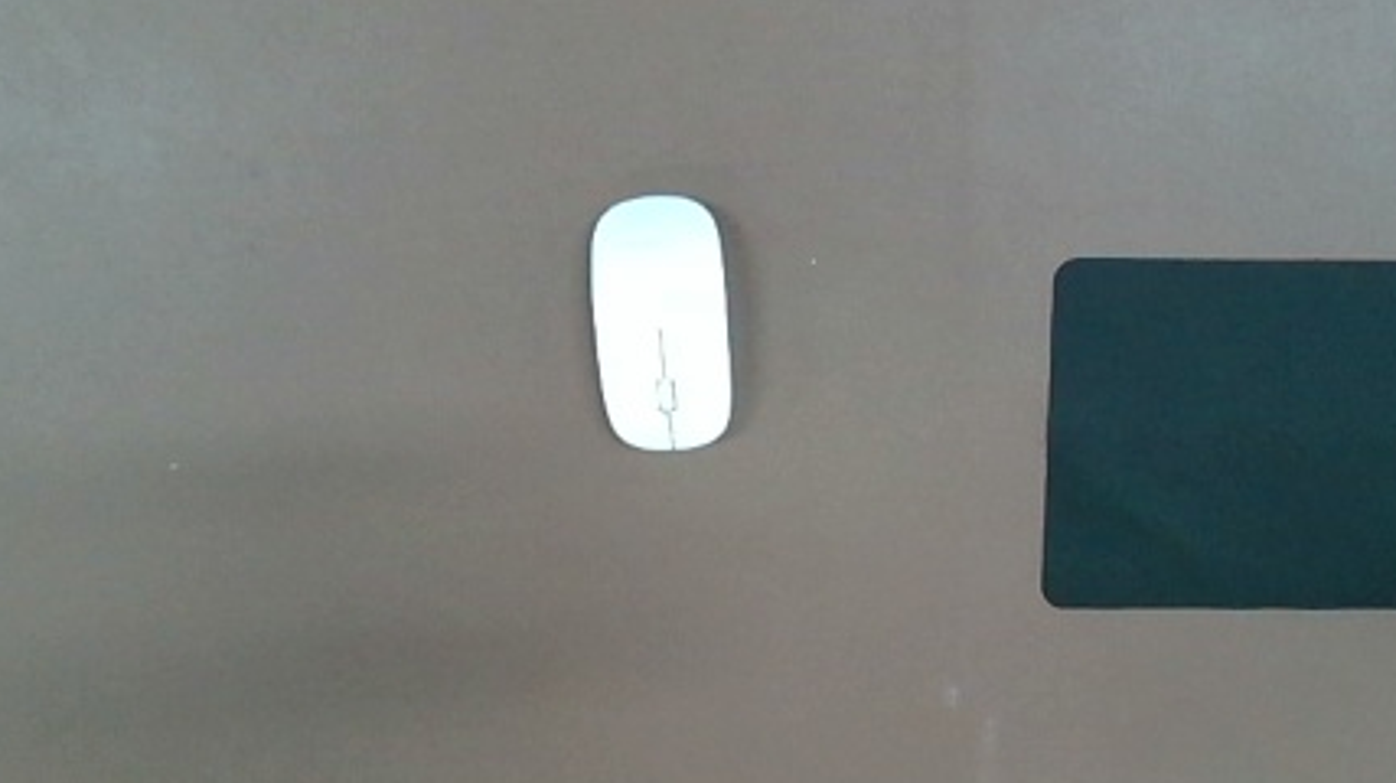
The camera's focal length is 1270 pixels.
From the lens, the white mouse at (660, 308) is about 55.4 cm away.
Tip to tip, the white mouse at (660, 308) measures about 11.1 cm.
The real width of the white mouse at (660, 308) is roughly 5.7 cm.
